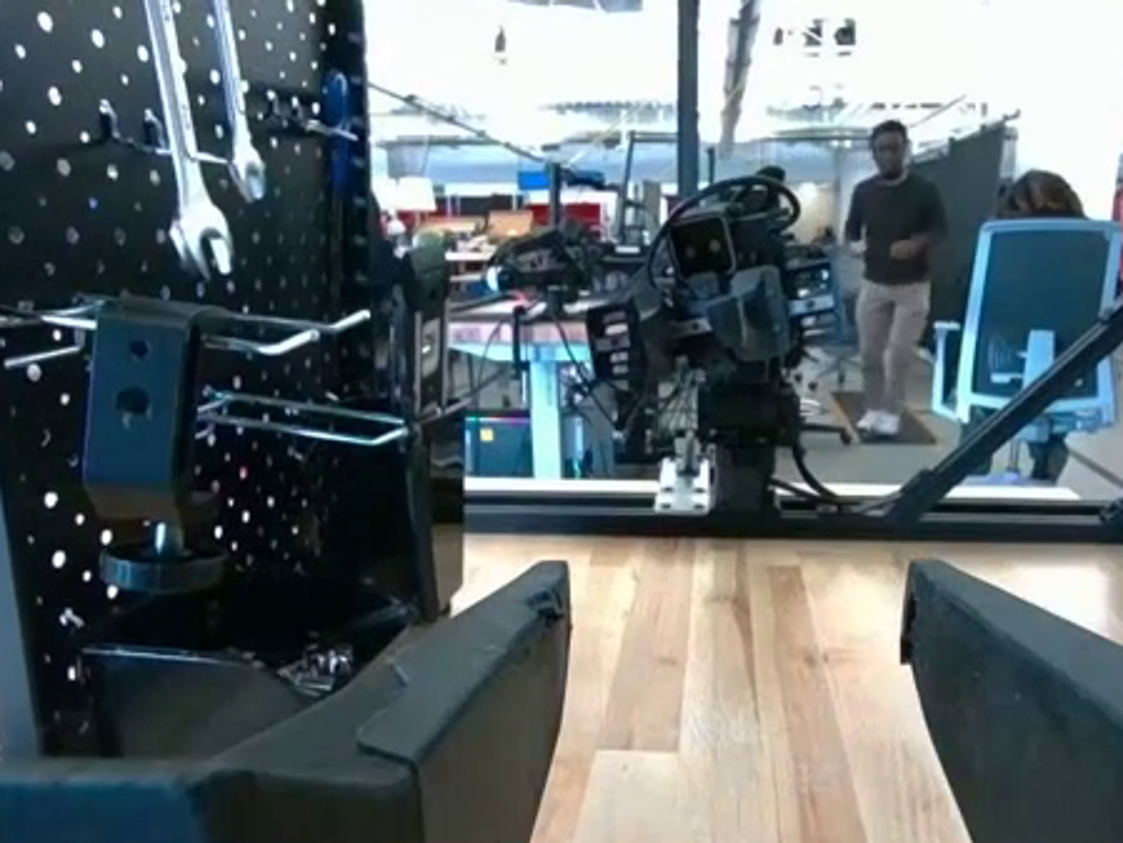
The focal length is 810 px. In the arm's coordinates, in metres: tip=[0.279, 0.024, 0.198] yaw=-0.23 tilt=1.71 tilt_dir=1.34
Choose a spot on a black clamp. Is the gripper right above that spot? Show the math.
Black clamp: pixel (136, 413)
Going straight down, the gripper lands: below the image
Error right in the image ≈ -0.174 m
Error up in the image ≈ 0.139 m
Image right, in the arm's axes = (cos(yaw), sin(yaw)) = (cos(-0.23), sin(-0.23)) = (0.974, -0.228)
Image up, in the arm's axes = (-sin(yaw), cos(yaw)) = (0.228, 0.974)
Move = error right × image right + error up × image up = -0.174 × (0.974, -0.228) + 0.139 × (0.228, 0.974) = (-0.138, 0.175) m
New position = tip + move = (0.279, 0.024) + (-0.138, 0.175) = (0.141, 0.199) m
Distance to move = √((-0.138)² + 0.175²) = 0.223 m
Lined up (within 0.02 m)? 0.223 ≥ 0.02, so no
